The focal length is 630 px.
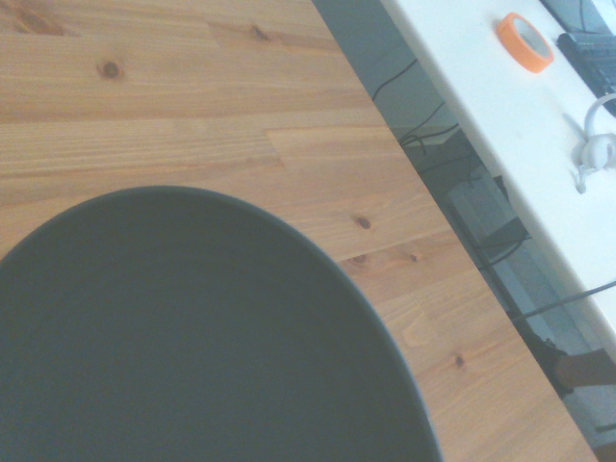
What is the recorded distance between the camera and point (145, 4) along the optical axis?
0.56 metres

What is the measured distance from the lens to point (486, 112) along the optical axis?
831mm

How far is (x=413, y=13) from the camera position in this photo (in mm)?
864

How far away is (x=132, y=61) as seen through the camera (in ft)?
1.69

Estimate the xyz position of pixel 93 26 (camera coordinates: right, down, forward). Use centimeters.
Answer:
(-17.1, -16.4, 51.0)

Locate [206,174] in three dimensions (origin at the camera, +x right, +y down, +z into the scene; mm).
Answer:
(-79, -44, 493)

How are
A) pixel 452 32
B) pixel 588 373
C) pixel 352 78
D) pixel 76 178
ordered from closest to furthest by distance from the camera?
pixel 76 178, pixel 352 78, pixel 452 32, pixel 588 373

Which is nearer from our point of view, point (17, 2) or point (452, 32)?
point (17, 2)

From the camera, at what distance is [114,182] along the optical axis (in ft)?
1.44

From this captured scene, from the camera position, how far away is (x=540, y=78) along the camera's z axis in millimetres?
1033

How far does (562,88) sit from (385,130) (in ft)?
1.73

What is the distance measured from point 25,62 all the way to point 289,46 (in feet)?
0.96

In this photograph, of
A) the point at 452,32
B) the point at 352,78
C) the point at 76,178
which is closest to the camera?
the point at 76,178

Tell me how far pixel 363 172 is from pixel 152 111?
0.719 feet

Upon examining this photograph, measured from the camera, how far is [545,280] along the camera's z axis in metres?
2.46

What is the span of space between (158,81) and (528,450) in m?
0.43

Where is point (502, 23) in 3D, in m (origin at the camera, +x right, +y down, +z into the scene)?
(0.312, -0.334, 1.024)

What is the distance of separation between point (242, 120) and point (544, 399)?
0.38 m

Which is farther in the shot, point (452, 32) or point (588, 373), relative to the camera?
point (588, 373)

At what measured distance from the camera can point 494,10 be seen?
1079 millimetres

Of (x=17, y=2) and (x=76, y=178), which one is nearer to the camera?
(x=76, y=178)

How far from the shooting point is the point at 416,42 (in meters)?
0.84

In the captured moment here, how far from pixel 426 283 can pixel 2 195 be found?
358 mm
